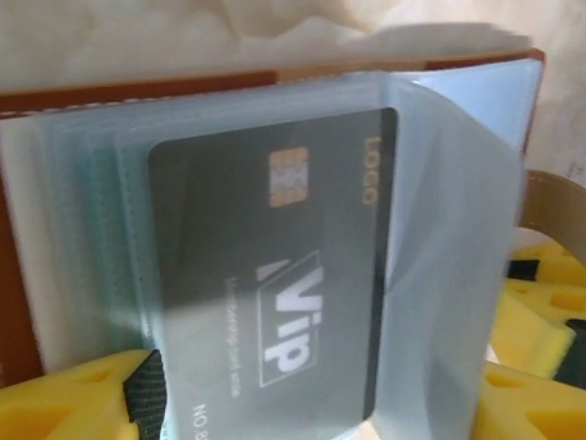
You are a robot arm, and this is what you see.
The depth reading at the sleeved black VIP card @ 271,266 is 103 millimetres.
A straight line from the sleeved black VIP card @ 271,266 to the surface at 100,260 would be 33 millimetres long.
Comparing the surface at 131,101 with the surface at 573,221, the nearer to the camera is the surface at 131,101.
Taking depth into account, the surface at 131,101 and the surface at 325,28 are 45 millimetres apart.
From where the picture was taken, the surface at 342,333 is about 121 millimetres away.
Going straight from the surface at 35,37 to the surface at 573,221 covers 155 millimetres.
